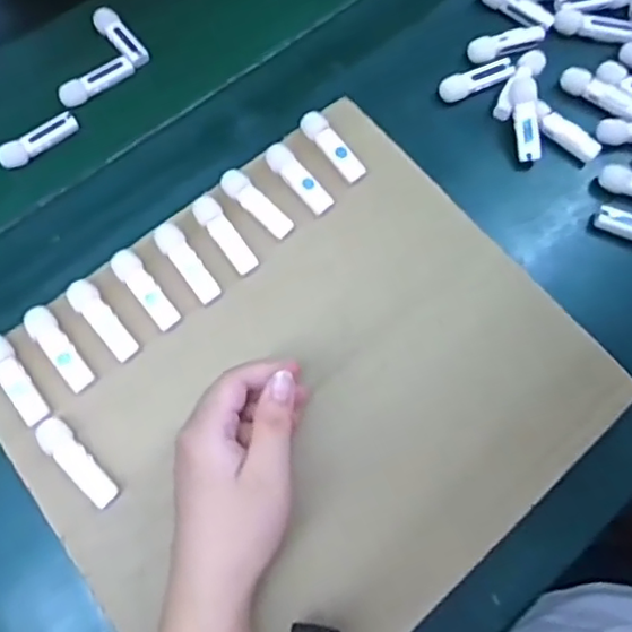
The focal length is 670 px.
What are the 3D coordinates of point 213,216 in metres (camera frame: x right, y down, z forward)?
(-0.075, -0.073, 0.478)

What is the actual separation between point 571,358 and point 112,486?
31.4cm

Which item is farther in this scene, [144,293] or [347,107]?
[347,107]

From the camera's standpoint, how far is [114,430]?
44.4 centimetres

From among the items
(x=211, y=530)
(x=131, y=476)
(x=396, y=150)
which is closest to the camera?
(x=211, y=530)

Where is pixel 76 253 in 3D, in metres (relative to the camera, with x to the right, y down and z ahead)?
(-0.175, -0.046, 0.475)

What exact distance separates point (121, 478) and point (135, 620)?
7.8cm

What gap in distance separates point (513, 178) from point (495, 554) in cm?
26.5

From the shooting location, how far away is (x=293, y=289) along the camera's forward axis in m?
0.479

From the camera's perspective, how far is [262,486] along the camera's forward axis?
358mm

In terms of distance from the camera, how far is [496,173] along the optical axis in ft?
1.723

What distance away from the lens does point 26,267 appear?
470mm

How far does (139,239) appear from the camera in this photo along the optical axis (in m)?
0.469

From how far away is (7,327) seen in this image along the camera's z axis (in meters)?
0.449

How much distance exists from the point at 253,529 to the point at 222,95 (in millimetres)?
337

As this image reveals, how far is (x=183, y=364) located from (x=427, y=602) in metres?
0.207

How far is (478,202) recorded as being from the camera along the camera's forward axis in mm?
519

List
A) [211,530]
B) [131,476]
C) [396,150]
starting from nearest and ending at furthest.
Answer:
[211,530]
[131,476]
[396,150]

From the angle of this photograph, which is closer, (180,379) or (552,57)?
(180,379)

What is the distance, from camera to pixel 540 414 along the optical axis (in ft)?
1.550

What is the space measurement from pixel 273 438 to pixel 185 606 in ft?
0.297

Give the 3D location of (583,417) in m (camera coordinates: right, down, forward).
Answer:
(0.173, 0.062, 0.473)
